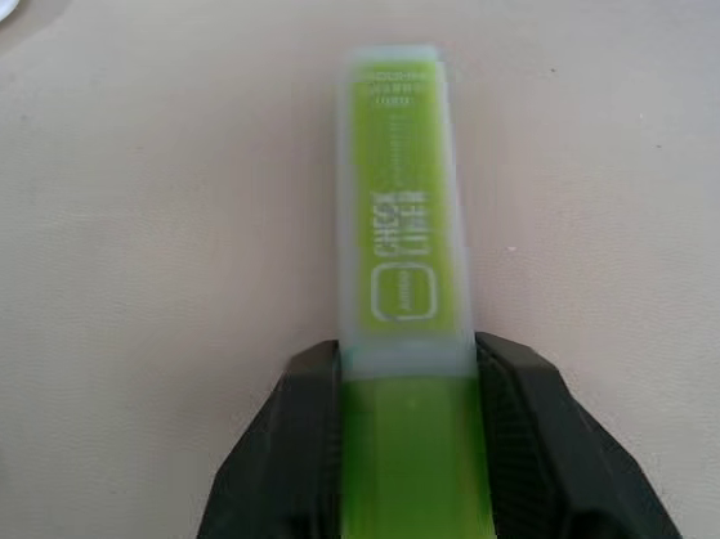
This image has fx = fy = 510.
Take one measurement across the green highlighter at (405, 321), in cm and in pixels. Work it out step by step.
Actual size ≈ 2.2 cm
Endpoints: (340, 323), (470, 320)
Apparent size = √((470 − 340)² + (323 − 320)²) = 130 px
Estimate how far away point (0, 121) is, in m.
0.126
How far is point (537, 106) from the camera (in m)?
0.123
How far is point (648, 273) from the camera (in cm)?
10.6
